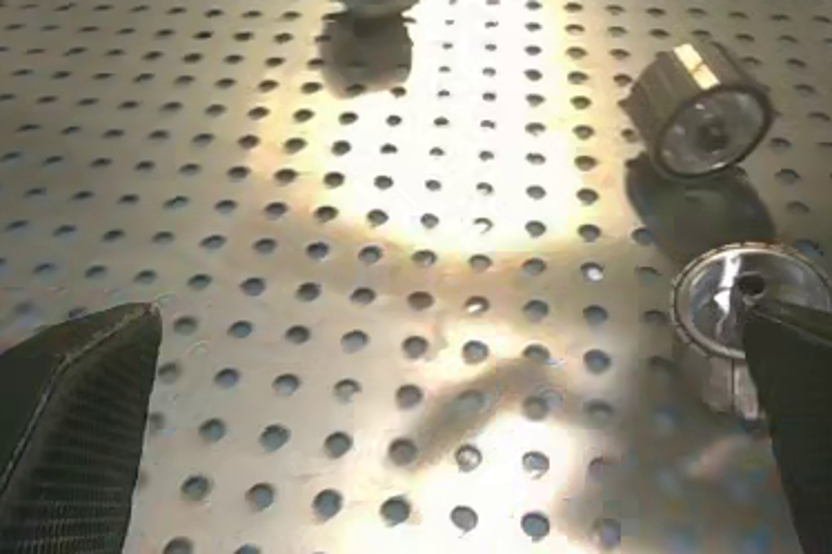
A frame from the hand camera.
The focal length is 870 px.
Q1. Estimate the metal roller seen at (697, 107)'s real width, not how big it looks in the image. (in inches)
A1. 1.5 inches

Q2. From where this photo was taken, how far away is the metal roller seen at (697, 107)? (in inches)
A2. 9.4 inches

